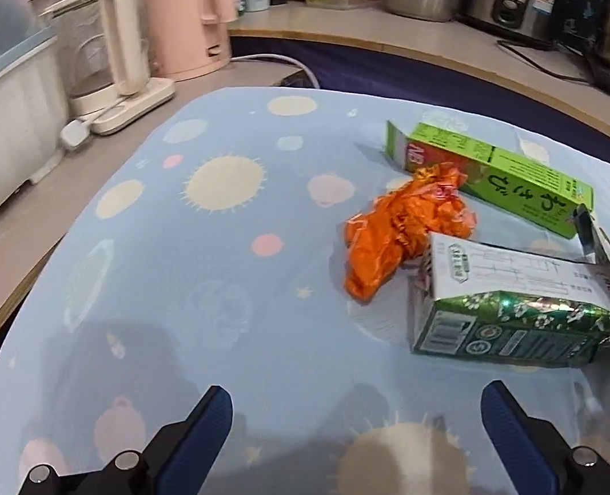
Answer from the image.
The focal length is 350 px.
Q: Order the pink flask seen at x=188, y=9 and the light blue patterned cloth seen at x=240, y=272 by distance to the camera: which is closest?
A: the light blue patterned cloth
Q: How far does the long green box seen at x=497, y=174 sit from the crumpled orange wrapper seen at x=400, y=232?
A: 10 cm
Q: Give me the depth of the crumpled orange wrapper seen at x=400, y=232.
A: 19 cm
Q: What's the depth to the long green box seen at x=497, y=174?
A: 22 cm
Q: Work out how far point x=317, y=273 is from the camera's viewpoint.
A: 21 cm
Q: Report the depth value at point x=67, y=159.
A: 39 cm
